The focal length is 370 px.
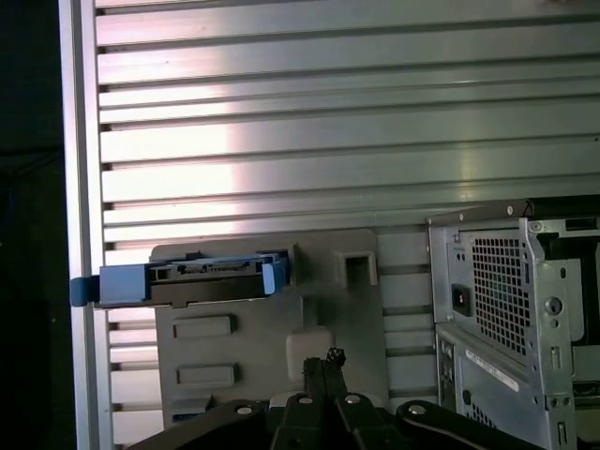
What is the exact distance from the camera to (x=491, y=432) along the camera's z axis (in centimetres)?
9.6

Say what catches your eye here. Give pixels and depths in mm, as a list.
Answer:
- disk (192,279): 210 mm
- fixture (243,337): 352 mm

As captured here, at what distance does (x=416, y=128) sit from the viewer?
1.191ft

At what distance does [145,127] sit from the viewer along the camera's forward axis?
370 millimetres

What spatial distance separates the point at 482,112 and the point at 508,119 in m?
0.027

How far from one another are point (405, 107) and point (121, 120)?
0.283m

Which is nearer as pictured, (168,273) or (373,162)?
(168,273)

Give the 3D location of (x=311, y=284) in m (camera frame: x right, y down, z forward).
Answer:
(0.012, 0.052, 0.355)

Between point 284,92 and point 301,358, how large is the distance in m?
0.259

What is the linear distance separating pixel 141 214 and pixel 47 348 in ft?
3.524

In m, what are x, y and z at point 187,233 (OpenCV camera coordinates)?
(-0.109, 0.004, 0.365)

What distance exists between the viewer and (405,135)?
1.191ft

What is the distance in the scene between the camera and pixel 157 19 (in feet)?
1.217

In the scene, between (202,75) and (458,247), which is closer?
(458,247)

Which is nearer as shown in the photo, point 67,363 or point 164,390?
point 164,390

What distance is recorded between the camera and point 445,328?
1.081 ft

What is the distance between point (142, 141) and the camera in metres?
0.369

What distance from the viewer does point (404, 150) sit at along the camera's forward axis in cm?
36.3
